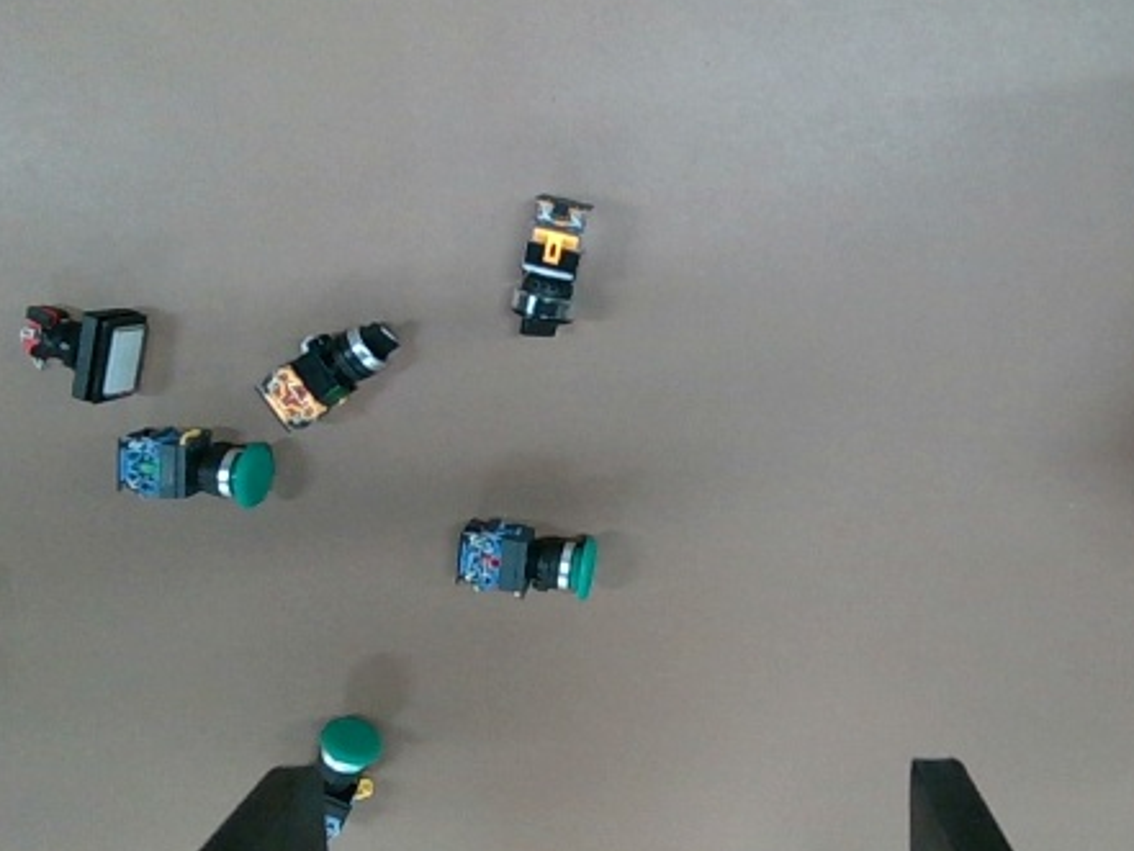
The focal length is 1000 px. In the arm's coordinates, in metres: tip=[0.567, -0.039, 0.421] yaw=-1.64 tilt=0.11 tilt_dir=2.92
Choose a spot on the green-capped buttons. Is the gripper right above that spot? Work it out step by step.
Green-capped buttons: at (528, 561)
Going straight down, the gripper lands at: (670, 356)
Gap right in the image ≈ -0.084 m
Gap up in the image ≈ -0.116 m
Image right, in the arm's axes = (cos(yaw), sin(yaw)) = (cos(-1.64), sin(-1.64)) = (-0.069, -0.998)
Image up, in the arm's axes = (-sin(yaw), cos(yaw)) = (0.998, -0.069)
Move = gap right * image right + gap up * image up = -0.084 * (-0.069, -0.998) + (-0.116) * (0.998, -0.069) = (-0.110, 0.092) m
Goal = tip + move = (0.567, -0.039) + (-0.110, 0.092) = (0.457, 0.053) m
Distance to move = sqrt((-0.110)^2 + 0.092^2) = 0.143 m
Lined up (within 0.02 m)? 0.143 >= 0.02, so no
